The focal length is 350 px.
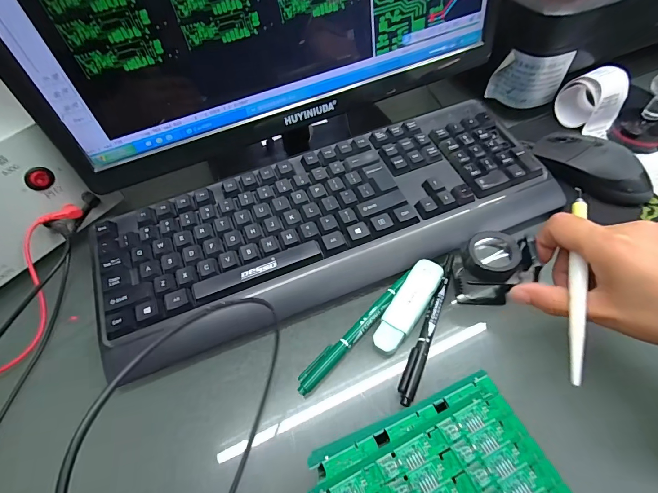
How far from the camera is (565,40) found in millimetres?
383

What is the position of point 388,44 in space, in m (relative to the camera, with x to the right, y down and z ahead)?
(0.058, -0.199, 0.346)

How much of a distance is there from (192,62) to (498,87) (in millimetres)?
471

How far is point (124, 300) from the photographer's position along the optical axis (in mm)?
289

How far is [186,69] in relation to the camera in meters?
0.58

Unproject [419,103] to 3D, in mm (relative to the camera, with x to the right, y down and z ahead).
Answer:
(119, -190, 466)

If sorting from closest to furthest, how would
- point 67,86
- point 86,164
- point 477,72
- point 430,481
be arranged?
1. point 430,481
2. point 67,86
3. point 86,164
4. point 477,72

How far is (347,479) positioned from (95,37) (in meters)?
0.35

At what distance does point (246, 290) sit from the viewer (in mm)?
297

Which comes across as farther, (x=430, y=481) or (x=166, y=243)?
(x=166, y=243)

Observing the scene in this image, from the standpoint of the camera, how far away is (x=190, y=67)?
0.58 metres

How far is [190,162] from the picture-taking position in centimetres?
40.2

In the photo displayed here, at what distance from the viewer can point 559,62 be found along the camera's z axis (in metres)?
0.40

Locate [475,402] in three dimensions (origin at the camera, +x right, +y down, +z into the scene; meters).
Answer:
(0.093, 0.100, 0.223)

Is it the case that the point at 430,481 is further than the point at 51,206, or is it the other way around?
the point at 51,206

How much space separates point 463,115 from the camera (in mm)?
393

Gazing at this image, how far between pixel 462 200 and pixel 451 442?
0.21 m

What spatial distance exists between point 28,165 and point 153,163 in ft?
0.34

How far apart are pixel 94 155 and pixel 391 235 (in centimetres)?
27.4

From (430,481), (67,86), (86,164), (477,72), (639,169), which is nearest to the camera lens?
(430,481)

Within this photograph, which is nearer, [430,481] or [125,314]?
[430,481]

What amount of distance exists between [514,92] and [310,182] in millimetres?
278

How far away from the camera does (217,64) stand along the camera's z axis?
1.951 ft
